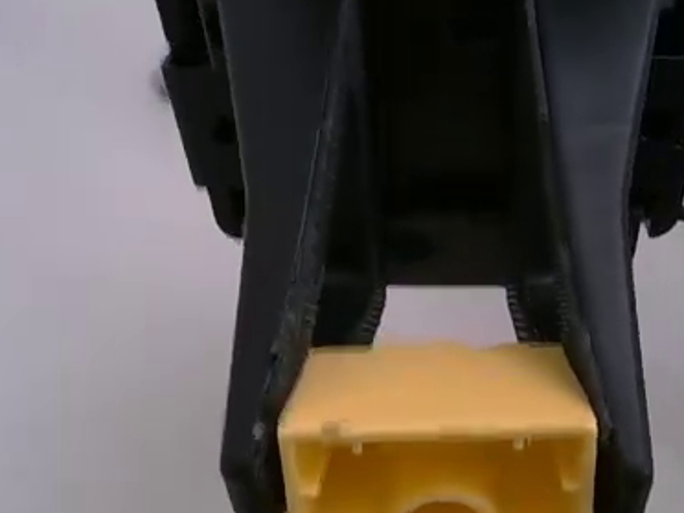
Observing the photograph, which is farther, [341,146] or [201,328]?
[201,328]

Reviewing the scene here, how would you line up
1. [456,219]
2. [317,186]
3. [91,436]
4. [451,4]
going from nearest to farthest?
[317,186], [451,4], [456,219], [91,436]

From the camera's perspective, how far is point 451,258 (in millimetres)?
147

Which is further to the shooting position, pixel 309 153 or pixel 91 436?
pixel 91 436

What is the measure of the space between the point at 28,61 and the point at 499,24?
0.449 meters

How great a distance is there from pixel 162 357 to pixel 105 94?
9.01 inches

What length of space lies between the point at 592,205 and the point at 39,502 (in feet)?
0.826

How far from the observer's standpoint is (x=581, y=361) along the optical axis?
7.8cm

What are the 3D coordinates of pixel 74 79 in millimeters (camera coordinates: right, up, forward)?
(-173, 114, 500)

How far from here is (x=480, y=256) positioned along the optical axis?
146 mm

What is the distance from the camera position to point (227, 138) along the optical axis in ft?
0.491

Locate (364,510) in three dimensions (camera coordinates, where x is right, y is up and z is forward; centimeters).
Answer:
(0.3, -2.8, 7.6)

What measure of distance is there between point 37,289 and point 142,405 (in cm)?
8.0

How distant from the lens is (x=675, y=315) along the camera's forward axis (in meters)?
0.546

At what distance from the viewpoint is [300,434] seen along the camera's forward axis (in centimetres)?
7.4

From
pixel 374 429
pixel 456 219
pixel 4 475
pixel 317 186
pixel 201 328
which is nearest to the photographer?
pixel 374 429

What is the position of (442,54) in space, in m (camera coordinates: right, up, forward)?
(0.017, 0.035, 0.125)

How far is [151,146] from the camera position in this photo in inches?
18.57

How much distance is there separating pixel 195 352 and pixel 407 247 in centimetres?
22.7

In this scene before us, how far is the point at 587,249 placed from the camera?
0.274 feet

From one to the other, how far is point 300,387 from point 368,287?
0.182 ft

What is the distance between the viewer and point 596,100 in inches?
3.72

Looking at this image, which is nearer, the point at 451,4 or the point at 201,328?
the point at 451,4
